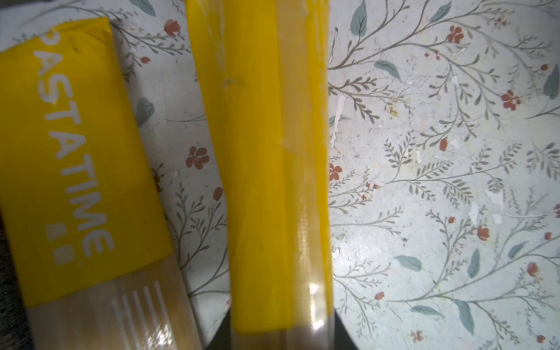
The spot at pixel (190, 190) appears at a camera distance of six inches.
The spot at pixel (510, 334) and the spot at pixel (163, 236) are twelve inches apart.
In this image, the spot at pixel (509, 69) is behind the spot at pixel (163, 236) by roughly two inches.
Along the camera's viewing axis, the spot at pixel (392, 176) is six inches out.
